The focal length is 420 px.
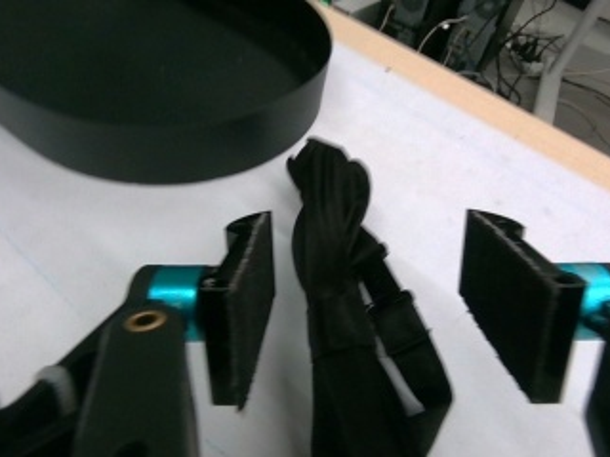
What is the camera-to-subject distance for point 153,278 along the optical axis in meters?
0.081

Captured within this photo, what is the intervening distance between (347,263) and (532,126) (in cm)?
20.8

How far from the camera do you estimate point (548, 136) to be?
0.848 feet

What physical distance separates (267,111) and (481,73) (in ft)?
5.220

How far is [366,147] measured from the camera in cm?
20.1

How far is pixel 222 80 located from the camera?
0.219m

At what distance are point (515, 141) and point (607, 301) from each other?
17.2 centimetres

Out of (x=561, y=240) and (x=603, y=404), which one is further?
(x=561, y=240)

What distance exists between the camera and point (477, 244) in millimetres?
95

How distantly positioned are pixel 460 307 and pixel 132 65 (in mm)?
198

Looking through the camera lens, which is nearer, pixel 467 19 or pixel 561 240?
pixel 561 240

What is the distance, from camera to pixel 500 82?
1.519 m

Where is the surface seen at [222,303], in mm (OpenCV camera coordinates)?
(-14, 13, 73)

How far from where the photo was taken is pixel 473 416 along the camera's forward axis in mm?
127

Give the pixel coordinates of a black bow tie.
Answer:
(347, 286)

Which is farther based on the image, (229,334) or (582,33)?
(582,33)

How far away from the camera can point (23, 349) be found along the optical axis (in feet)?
0.414

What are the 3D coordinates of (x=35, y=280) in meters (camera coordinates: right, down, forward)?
(-0.088, 0.017, 0.140)
